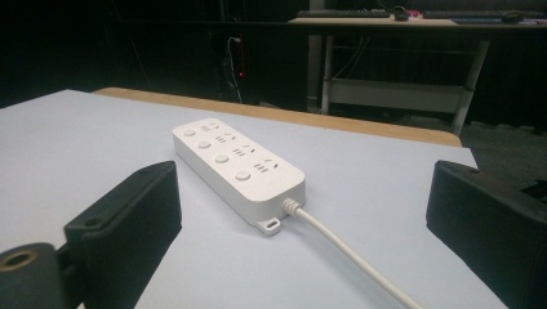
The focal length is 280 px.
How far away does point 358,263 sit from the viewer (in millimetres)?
206

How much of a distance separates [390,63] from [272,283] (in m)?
2.08

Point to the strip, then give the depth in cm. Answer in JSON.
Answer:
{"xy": [238, 169], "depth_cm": 28.9}

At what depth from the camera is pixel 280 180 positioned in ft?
0.89

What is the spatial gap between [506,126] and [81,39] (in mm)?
2643

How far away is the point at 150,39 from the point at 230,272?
1.54 meters

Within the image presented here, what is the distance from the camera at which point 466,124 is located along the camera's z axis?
82.42 inches

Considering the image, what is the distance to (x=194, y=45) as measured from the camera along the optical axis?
5.216 ft

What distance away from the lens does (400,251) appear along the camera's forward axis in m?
0.23

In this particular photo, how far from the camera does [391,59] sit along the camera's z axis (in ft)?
6.40

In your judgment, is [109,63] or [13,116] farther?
[109,63]

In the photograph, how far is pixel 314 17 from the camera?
1.40m

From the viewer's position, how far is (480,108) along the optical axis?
2.03 metres

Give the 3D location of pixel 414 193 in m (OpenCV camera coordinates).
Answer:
(0.151, 0.042, 0.298)

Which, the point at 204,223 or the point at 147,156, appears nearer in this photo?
the point at 204,223

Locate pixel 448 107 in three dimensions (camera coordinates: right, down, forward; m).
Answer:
(1.031, -0.276, 1.639)

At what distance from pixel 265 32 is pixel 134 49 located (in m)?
0.74

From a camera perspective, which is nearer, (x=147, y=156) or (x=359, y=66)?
(x=147, y=156)
